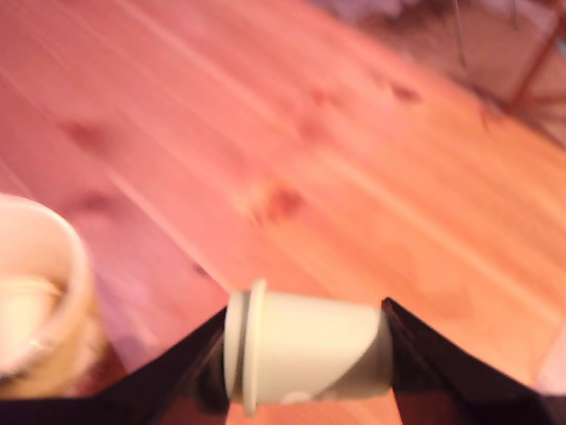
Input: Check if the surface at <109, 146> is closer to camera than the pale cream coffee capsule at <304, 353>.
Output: No
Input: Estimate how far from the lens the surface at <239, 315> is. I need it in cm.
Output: 11.4 centimetres
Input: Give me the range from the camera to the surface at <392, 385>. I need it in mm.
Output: 111 millimetres
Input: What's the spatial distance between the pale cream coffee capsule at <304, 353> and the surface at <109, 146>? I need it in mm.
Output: 264 millimetres
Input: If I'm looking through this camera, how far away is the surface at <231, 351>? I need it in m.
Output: 0.108 metres
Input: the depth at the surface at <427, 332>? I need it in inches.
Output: 4.1 inches
